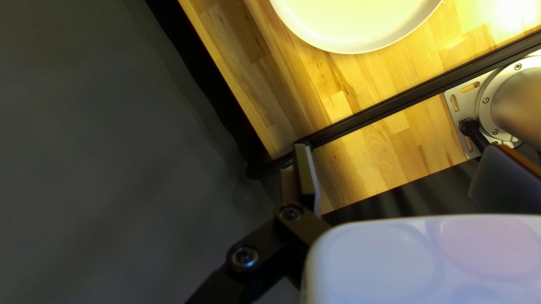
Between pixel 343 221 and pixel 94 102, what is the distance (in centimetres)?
44.2

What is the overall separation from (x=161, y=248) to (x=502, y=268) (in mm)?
352

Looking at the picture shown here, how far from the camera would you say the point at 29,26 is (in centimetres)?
31.9

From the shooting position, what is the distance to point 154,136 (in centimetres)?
42.9

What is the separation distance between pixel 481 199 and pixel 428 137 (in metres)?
0.377

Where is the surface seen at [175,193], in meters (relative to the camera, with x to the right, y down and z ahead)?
(-0.129, 0.048, 0.419)

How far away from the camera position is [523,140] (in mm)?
398

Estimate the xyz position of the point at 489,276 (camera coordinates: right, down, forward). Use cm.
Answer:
(4.6, 2.5, 6.3)

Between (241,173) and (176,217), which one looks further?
(241,173)

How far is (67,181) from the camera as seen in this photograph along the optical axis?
11.44 inches

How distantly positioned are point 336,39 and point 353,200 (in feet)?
0.906

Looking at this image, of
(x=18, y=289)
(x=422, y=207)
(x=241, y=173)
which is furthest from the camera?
(x=241, y=173)

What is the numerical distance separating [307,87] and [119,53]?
0.281 meters

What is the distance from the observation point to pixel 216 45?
44.9 cm

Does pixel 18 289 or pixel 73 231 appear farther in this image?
pixel 73 231

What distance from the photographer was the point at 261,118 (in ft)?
1.619

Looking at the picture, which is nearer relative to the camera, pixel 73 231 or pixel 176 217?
pixel 73 231

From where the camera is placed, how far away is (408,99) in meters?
0.455

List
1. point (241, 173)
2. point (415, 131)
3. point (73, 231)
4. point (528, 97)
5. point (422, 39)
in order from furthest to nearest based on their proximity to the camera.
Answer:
point (241, 173), point (415, 131), point (422, 39), point (528, 97), point (73, 231)

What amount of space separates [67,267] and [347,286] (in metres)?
0.282

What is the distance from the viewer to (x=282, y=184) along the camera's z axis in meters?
0.125

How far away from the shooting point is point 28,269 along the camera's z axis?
23.6 cm

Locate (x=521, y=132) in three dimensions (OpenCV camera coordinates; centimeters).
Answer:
(33.0, -3.6, 39.1)
